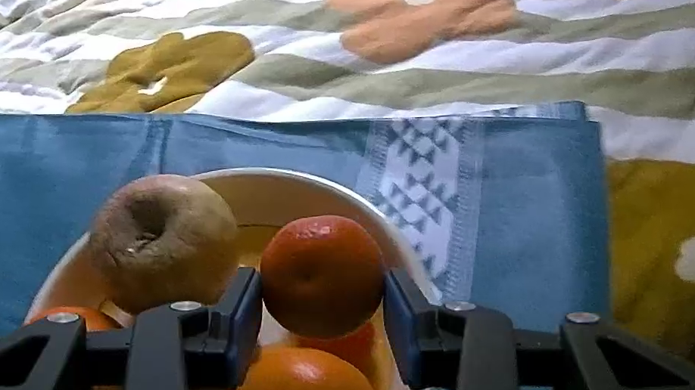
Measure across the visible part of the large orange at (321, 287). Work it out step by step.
Real span ≈ 3.2 cm
Edge pixels: (321, 216), (321, 338)
Apparent span = 338 - 216 = 122 px
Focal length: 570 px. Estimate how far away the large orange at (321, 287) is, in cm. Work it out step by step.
Depth = focal length · real span / apparent span = 570 · 3.2 / 122 = 15.0 cm
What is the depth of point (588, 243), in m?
0.26
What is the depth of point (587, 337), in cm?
8.3
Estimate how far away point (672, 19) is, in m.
0.63
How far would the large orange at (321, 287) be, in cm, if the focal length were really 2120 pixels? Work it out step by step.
Depth = focal length · real span / apparent span = 2120 · 3.2 / 122 = 55.6 cm
